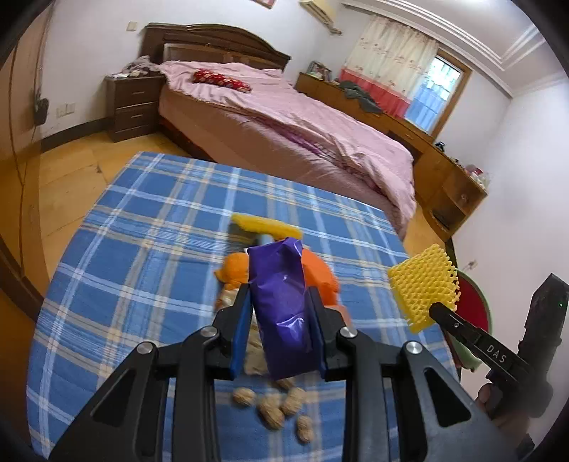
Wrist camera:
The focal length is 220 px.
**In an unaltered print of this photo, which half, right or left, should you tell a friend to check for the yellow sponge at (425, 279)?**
Right.

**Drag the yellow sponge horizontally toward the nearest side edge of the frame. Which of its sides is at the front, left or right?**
Right.

